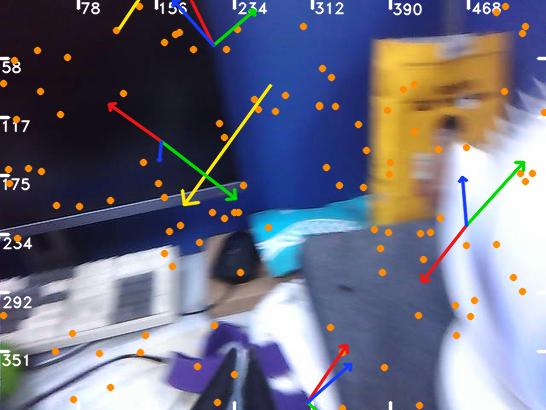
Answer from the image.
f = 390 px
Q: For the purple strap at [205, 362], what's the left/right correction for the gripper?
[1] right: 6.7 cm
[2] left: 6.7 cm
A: 2
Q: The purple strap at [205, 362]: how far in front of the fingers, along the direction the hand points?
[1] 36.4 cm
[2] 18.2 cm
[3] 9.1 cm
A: 2
